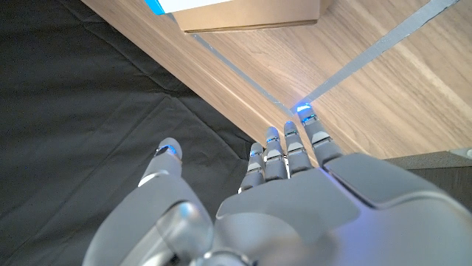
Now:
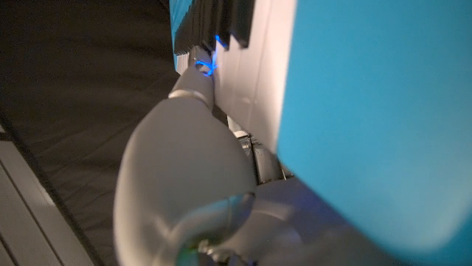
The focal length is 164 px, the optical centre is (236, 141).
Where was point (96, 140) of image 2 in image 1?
[49, 207]
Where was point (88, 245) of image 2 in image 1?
out of view
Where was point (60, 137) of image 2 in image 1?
out of view
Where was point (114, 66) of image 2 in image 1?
[52, 113]
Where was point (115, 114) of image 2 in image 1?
[68, 166]
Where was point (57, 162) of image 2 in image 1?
out of view
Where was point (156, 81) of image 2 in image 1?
[112, 115]
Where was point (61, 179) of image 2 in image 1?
out of view
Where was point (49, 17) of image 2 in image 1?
out of view
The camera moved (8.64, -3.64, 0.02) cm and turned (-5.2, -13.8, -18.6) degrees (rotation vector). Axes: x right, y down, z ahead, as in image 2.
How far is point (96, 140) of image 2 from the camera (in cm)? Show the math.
Match in image 1: (49, 207)
Lens distortion: small, but non-square pixels can throw off triangulation
Depth by eye: about 66.5 cm
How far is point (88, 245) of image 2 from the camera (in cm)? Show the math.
Match in image 1: out of view, so can't triangulate
Depth by eye: about 65.0 cm
